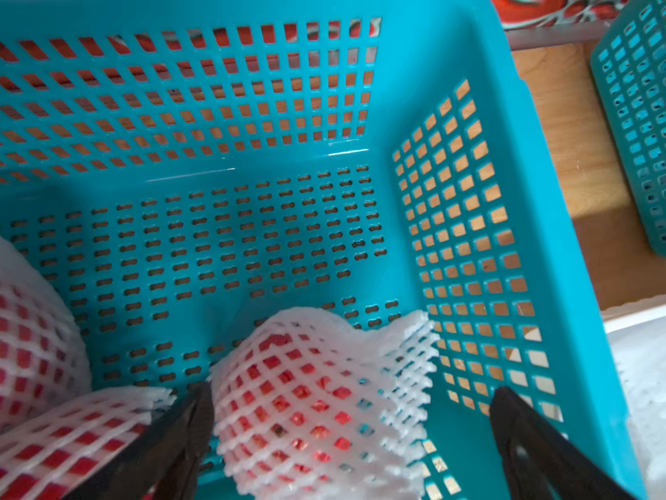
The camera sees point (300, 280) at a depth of 20 cm.
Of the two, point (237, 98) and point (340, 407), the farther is point (237, 98).
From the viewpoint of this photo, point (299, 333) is 14 cm away.
